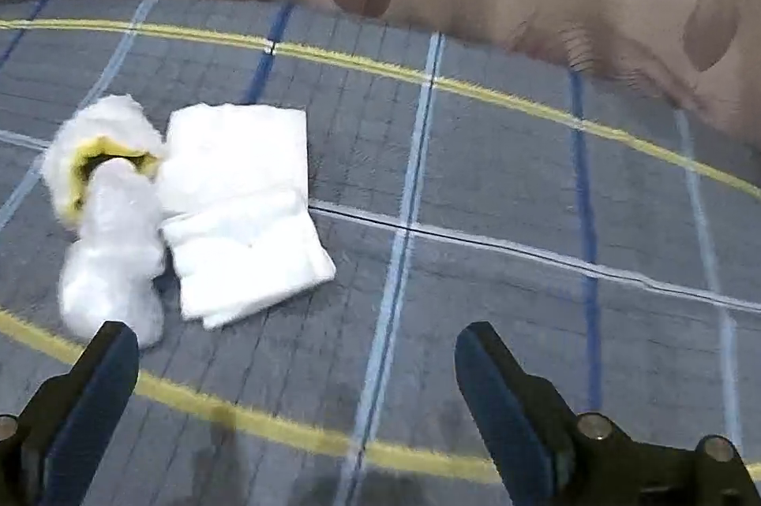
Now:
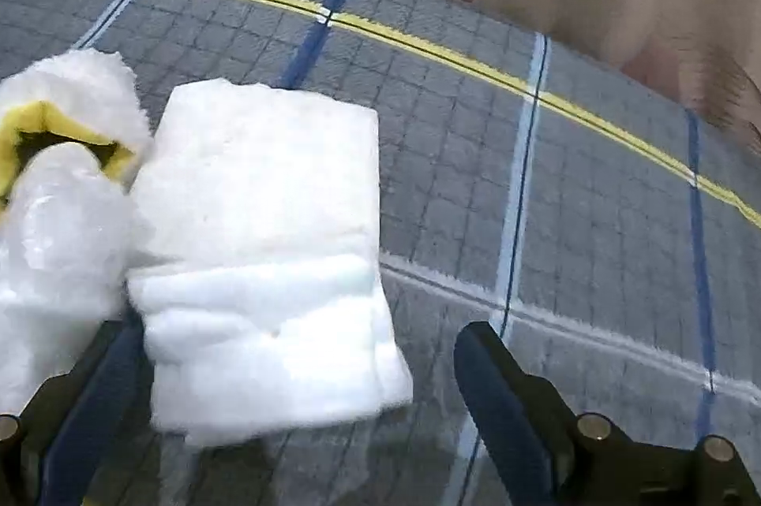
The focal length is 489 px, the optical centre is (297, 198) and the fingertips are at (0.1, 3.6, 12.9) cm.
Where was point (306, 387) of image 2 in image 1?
[270, 276]
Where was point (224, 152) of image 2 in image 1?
[210, 151]
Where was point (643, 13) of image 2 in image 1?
[516, 4]
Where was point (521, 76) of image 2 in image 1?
[419, 68]
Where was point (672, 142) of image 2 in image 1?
[557, 98]
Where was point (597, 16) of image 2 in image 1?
[479, 13]
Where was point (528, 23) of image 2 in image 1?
[427, 26]
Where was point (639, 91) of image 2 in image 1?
[525, 63]
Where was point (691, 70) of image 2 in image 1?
[575, 39]
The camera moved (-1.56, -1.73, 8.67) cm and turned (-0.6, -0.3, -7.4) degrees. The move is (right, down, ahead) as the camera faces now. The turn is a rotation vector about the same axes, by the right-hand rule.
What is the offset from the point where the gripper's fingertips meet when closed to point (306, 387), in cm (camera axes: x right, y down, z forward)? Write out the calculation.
Match in image 1: (270, 276)
Lens distortion: too large to triangulate
Depth by eye ≈ 10.8 cm
Right of the camera ≈ 0.2 cm
Down from the camera ≈ 4.4 cm
Offset = (right, down, depth) − fingertips = (0.2, 4.4, 10.8) − (0.1, 3.6, 12.9) = (0.1, 0.8, -2.1) cm
Between the fingers? yes
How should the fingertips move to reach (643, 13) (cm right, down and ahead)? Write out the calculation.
Match in image 1: (516, 4)
Lens distortion: too large to triangulate
Depth by eye ≈ 19.4 cm
Right of the camera ≈ 18.1 cm
Down from the camera ≈ -9.7 cm
Offset = (right, down, depth) − fingertips = (18.1, -9.7, 19.4) − (0.1, 3.6, 12.9) = (18.0, -13.3, 6.5) cm
Between the fingers? no
